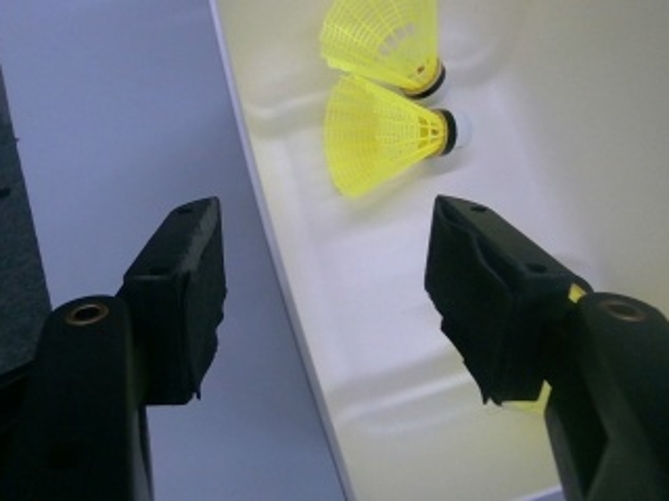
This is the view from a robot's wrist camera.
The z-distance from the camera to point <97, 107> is 27.4 cm.
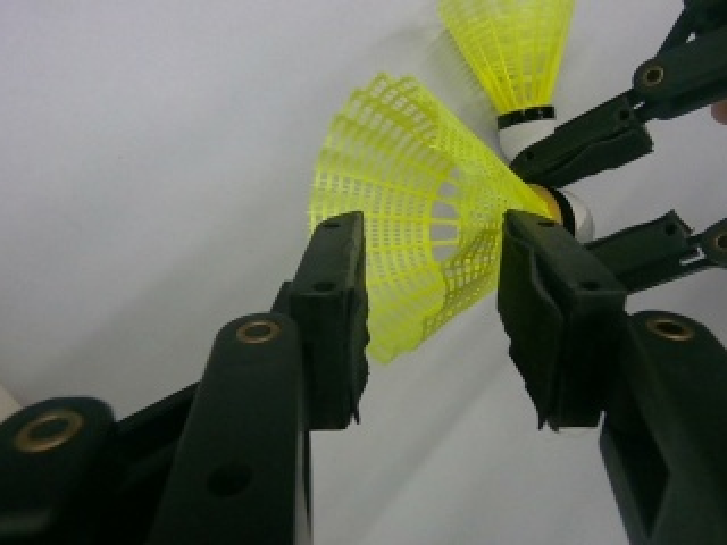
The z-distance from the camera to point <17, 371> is 18.5 cm.
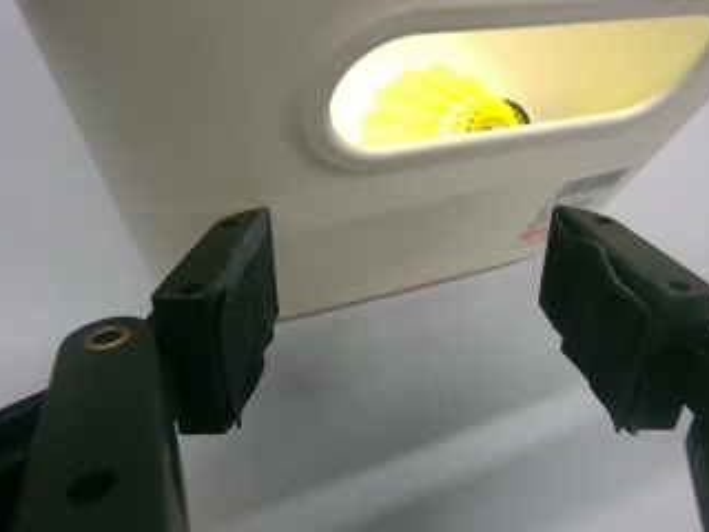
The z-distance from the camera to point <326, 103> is 7.8 cm.
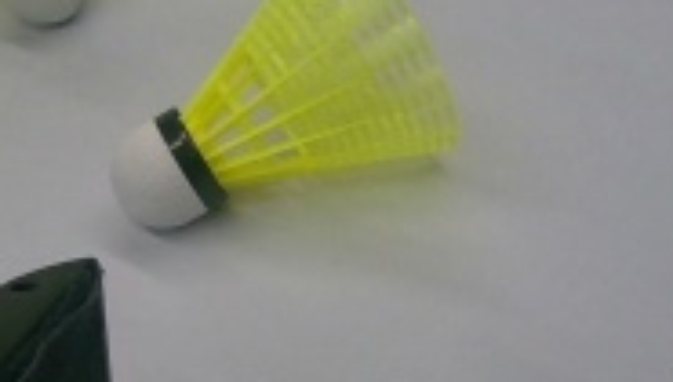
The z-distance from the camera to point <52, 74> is 25.8 cm.
